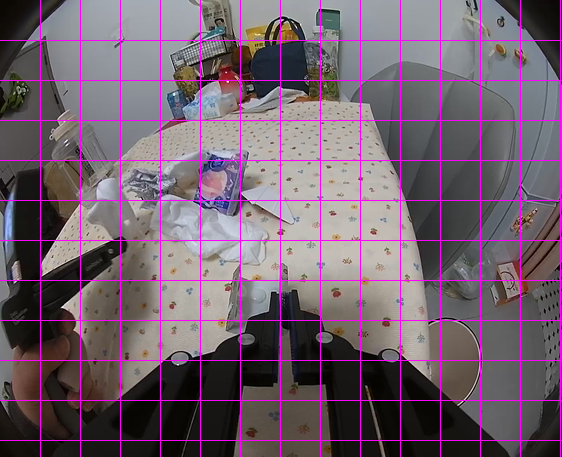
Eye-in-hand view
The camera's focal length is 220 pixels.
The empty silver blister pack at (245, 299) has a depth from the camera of 15.3 cm.
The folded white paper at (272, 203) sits 21.6 cm from the camera.
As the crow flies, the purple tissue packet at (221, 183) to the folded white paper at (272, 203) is 6.0 cm.
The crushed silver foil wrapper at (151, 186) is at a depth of 21.3 cm.
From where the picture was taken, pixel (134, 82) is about 72.2 cm away.
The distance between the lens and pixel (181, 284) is 18.6 cm.
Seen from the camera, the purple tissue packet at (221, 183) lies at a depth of 21.7 cm.
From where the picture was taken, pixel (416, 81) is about 35.5 cm away.
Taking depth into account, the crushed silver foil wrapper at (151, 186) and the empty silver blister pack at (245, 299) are 17.4 cm apart.
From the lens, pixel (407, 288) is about 15.3 cm away.
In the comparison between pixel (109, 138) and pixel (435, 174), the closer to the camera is pixel (435, 174).
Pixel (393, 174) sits 25.5 cm from the camera.
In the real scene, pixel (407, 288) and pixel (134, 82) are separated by 139.1 cm, point to point.
